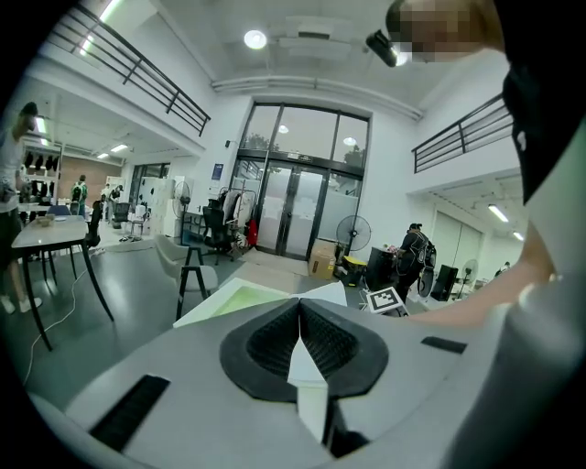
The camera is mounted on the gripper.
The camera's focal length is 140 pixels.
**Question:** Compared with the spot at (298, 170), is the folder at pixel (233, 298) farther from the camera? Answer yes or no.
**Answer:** no

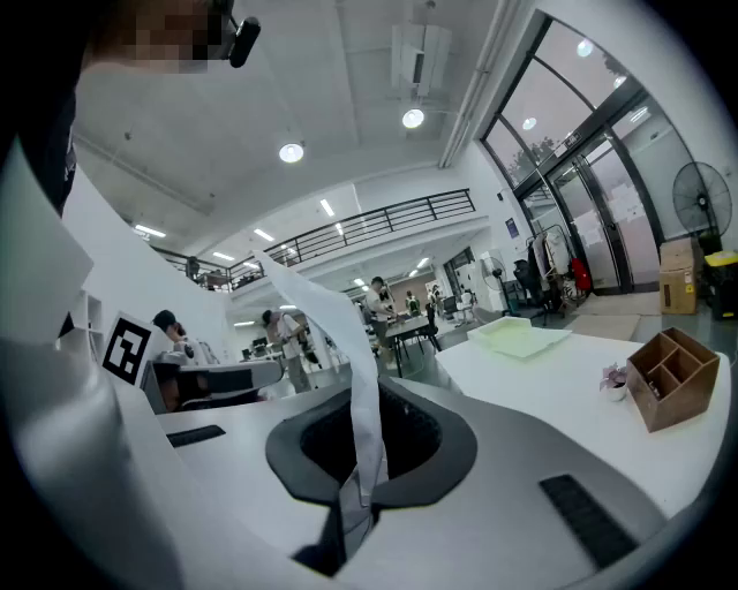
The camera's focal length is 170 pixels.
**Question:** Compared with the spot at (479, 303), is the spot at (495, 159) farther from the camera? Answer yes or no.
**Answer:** no

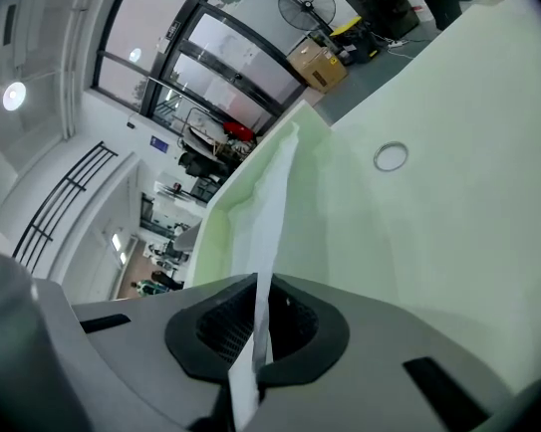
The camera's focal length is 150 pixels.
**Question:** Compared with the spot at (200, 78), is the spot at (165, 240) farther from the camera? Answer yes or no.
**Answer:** yes

